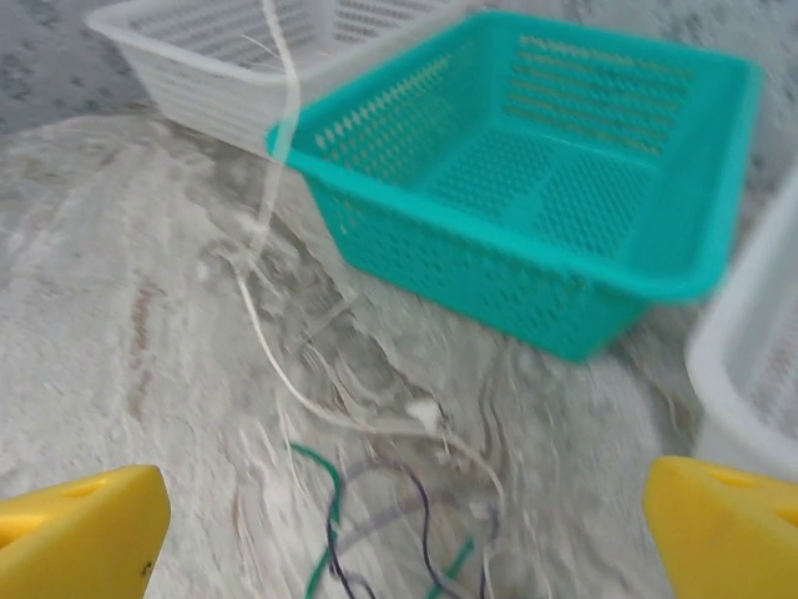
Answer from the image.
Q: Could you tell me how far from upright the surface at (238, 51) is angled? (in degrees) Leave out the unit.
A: 13
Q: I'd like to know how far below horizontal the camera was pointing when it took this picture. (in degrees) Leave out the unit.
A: 46
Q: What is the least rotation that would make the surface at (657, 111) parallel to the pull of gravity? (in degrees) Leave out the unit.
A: 18
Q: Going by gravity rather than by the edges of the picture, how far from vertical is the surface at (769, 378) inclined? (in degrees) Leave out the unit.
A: 88
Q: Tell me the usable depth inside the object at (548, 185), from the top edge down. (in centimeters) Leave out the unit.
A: 10.3
